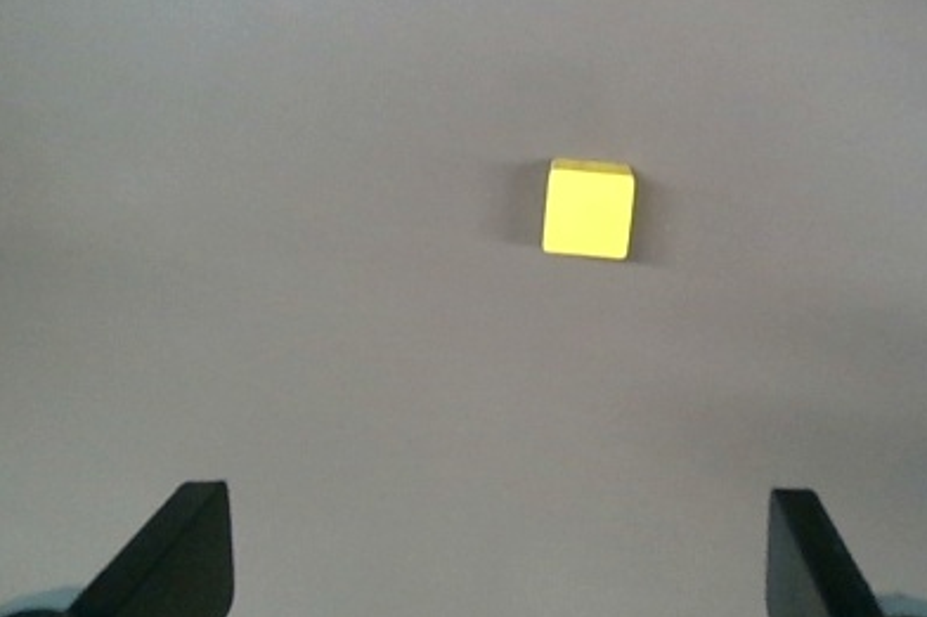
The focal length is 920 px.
[request] How far apart are the jaw tips and the yellow block at 592,197? Round it. Tell me briefly.
[reply] Around 38 cm, I'd say.
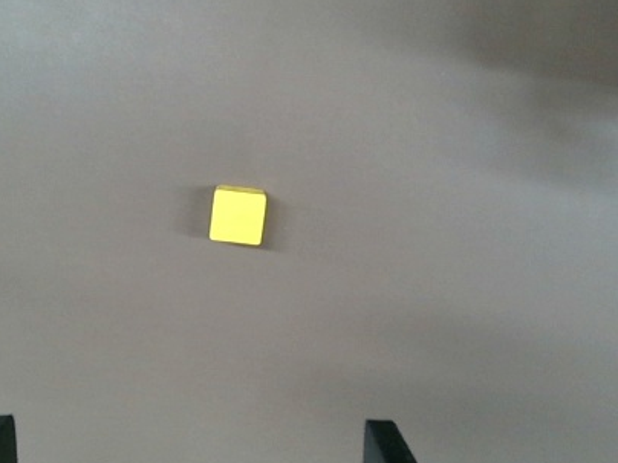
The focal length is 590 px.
[request] How far apart are the jaw tips and the yellow block at 236,217? Round it. Tell me briefly.
[reply] Around 42 cm, I'd say.
